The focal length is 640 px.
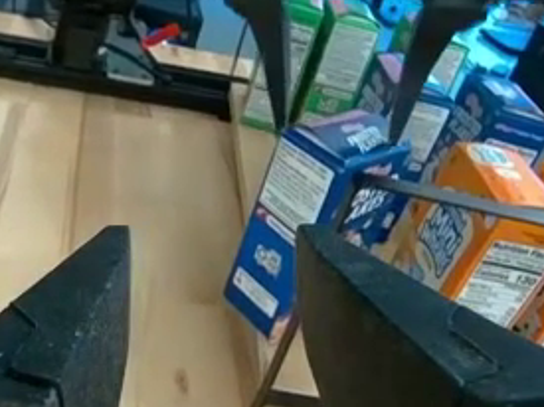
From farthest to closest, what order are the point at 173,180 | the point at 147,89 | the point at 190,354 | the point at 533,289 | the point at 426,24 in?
1. the point at 147,89
2. the point at 173,180
3. the point at 190,354
4. the point at 533,289
5. the point at 426,24

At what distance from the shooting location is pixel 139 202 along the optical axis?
0.530 metres

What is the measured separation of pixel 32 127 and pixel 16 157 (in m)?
0.056

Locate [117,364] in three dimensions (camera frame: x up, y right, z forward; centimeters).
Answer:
(-2.2, -2.1, 8.9)

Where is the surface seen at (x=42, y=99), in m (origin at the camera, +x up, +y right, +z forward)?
(0.103, -0.230, 0.618)

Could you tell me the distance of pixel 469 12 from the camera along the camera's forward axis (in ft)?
1.040

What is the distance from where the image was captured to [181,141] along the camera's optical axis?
63.5 cm

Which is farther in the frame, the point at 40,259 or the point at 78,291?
the point at 40,259

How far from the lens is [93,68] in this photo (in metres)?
0.664

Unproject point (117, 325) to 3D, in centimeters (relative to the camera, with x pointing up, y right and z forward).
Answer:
(-1.6, -2.1, 8.6)

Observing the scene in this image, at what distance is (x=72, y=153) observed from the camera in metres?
0.557

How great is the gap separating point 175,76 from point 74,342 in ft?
2.215

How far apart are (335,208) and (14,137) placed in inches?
13.46

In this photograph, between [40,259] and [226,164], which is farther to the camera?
[226,164]

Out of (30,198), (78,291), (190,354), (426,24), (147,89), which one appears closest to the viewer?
(78,291)

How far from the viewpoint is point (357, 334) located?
0.280 ft

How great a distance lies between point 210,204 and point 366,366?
48.2 centimetres

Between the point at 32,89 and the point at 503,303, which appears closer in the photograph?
the point at 503,303

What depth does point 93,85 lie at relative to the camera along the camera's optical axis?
0.659 m

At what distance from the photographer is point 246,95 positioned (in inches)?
24.07

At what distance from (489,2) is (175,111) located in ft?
1.387

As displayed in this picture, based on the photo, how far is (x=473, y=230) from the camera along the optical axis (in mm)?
354

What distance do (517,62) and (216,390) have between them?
354.4 centimetres
